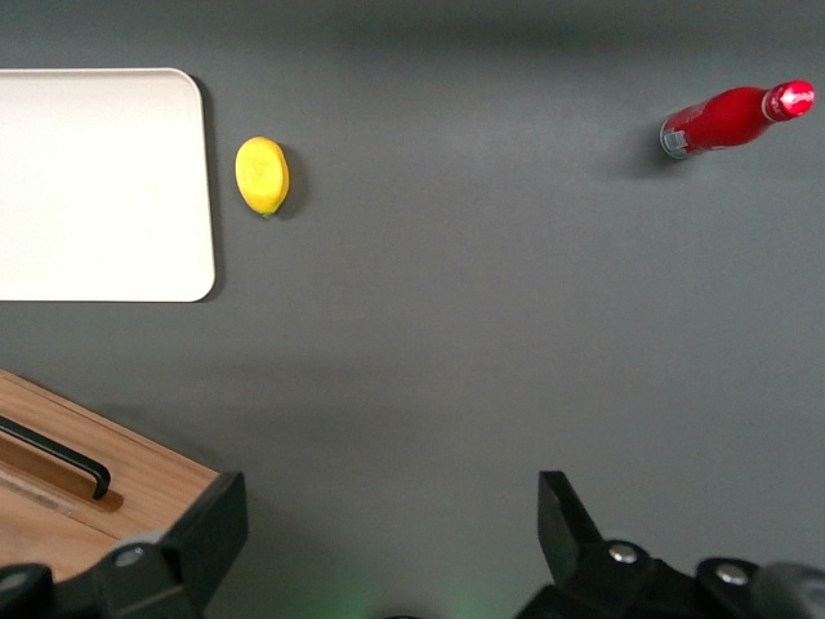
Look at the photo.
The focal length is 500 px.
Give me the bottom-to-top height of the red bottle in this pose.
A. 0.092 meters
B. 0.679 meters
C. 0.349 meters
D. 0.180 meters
D.
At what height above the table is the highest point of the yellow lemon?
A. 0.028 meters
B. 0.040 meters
B.
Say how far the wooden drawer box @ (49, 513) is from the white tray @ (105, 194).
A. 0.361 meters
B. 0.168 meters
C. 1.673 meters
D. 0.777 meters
A.
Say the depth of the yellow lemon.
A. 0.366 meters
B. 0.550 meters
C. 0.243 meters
B.
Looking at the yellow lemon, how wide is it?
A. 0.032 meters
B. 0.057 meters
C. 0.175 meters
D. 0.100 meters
B.
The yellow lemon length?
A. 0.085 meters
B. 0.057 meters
A.
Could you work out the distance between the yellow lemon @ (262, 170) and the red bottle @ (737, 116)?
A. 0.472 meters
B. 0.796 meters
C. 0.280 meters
A.
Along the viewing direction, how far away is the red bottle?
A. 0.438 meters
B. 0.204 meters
A.
